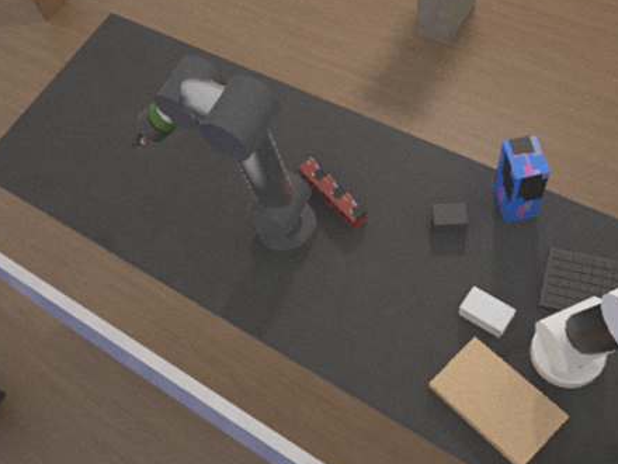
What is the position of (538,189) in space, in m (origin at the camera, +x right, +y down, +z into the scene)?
(0.442, -0.082, 1.326)

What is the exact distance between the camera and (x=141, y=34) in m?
1.838

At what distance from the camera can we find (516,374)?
4.123 feet

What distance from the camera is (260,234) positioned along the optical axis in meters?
1.460

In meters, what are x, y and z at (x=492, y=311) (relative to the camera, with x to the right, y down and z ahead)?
(0.350, 0.152, 1.307)

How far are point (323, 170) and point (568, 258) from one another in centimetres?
53.4

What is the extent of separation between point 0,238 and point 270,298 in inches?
61.66

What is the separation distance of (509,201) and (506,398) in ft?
1.262

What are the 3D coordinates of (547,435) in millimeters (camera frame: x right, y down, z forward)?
(418, 358, 1202)

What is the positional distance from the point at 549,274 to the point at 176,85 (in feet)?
2.677

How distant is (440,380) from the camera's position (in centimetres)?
127.1

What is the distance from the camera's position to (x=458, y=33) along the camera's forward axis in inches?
104.72

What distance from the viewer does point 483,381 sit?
1259 mm

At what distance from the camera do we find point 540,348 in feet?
4.155

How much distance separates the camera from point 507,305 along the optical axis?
130.8cm

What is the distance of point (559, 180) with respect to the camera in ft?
7.578
